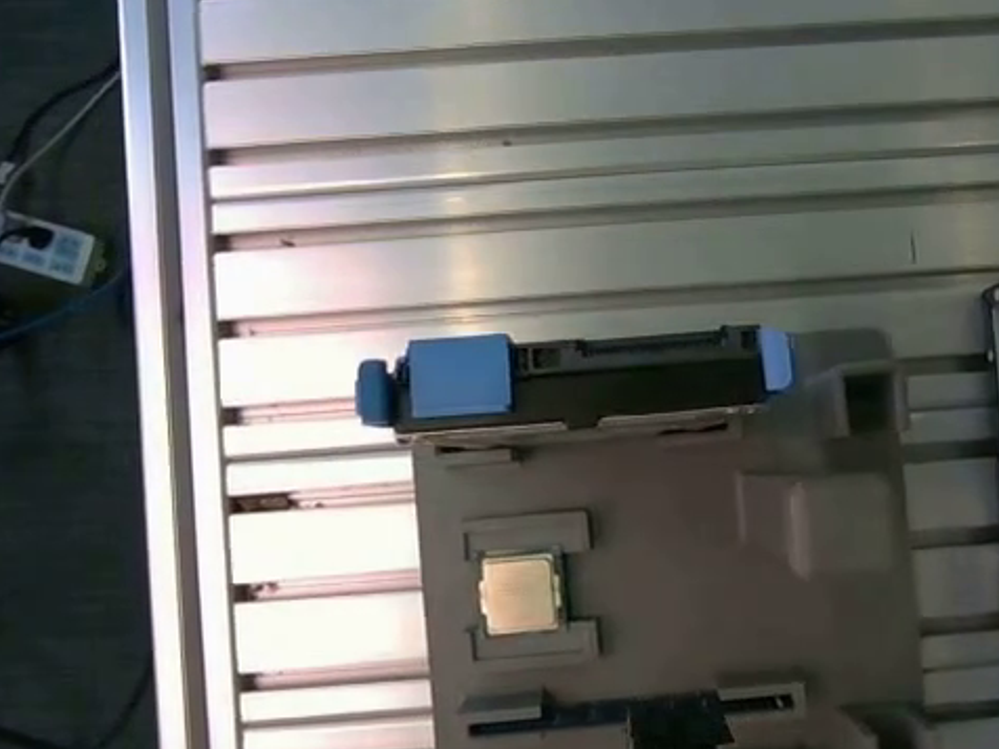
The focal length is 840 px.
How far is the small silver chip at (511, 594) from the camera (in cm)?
35.7
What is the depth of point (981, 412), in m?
0.38
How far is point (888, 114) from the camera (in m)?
0.39
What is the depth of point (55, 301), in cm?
120.1
